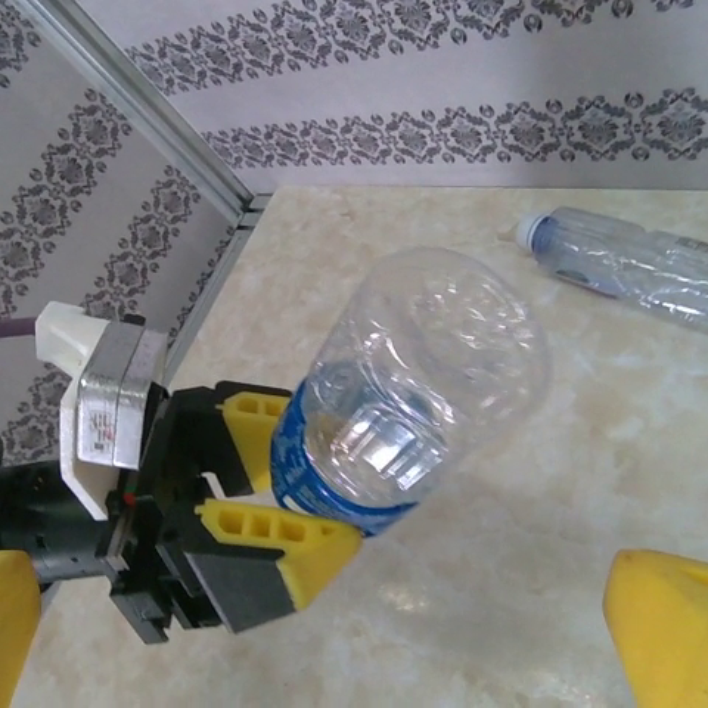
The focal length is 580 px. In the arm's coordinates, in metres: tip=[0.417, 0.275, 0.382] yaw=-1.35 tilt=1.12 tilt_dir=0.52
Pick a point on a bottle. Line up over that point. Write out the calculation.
Bottle: pixel (704, 286)
Going straight down, the gripper lands at: (628, 696)
Error right in the image: about 0.123 m
Error up in the image: about 0.241 m
Image right, in the arm's axes = (cos(yaw), sin(yaw)) = (cos(-1.35), sin(-1.35)) = (0.219, -0.976)
Image up, in the arm's axes = (-sin(yaw), cos(yaw)) = (0.976, 0.219)
Move = error right * image right + error up * image up = 0.123 * (0.219, -0.976) + 0.241 * (0.976, 0.219) = (0.262, -0.067) m
New position = tip + move = (0.417, 0.275) + (0.262, -0.067) = (0.679, 0.208) m
Length of the move = sqrt(0.262^2 + (-0.067)^2) = 0.270 m
Lined up already (within 0.02 m)? 0.270 >= 0.02, so no
